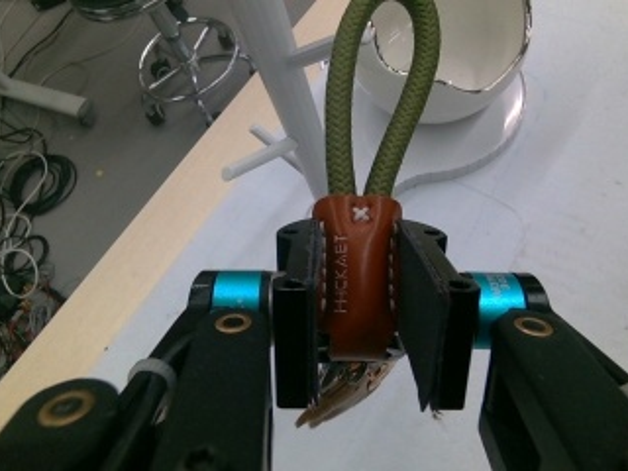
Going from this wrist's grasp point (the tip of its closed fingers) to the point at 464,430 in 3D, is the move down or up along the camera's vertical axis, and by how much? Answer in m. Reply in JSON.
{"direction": "down", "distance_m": 0.120}

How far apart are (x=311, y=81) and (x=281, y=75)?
0.27 meters

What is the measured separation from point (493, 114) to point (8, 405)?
19.19 inches

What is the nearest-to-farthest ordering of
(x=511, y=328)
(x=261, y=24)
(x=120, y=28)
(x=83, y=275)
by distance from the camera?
1. (x=511, y=328)
2. (x=261, y=24)
3. (x=83, y=275)
4. (x=120, y=28)

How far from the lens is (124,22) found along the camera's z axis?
5.139ft

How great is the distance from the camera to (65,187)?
1.29 m

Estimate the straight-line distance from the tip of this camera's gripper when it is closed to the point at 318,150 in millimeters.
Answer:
138

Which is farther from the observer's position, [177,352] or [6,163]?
[6,163]

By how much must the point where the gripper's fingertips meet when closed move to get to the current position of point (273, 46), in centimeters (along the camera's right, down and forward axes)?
(-2.6, -8.3, 5.7)

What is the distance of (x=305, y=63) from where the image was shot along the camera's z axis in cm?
17.3

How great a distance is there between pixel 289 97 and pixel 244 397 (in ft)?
0.55

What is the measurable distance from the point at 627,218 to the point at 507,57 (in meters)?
0.15

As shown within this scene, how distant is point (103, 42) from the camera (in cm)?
154.8

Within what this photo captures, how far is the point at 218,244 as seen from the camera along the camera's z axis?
372 millimetres

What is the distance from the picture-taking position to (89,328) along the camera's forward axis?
387 millimetres

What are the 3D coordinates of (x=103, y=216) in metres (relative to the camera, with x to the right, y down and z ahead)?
(-0.609, -0.054, 1.230)

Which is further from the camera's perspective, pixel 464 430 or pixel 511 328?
pixel 464 430

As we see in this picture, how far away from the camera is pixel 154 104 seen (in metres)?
1.30

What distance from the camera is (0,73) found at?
1.43 m

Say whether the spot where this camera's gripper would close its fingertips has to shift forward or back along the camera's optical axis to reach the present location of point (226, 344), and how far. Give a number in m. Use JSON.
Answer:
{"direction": "back", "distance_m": 0.048}

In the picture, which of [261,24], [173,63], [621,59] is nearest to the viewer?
[261,24]

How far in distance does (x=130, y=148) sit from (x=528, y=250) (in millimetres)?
1263

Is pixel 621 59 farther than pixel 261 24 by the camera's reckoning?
Yes

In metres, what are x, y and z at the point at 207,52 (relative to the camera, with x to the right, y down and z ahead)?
(-0.335, -0.575, 1.332)

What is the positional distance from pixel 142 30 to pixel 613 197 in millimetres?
1637

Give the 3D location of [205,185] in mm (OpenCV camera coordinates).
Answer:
(-108, -50, 422)

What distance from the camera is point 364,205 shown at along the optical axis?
0.294 ft
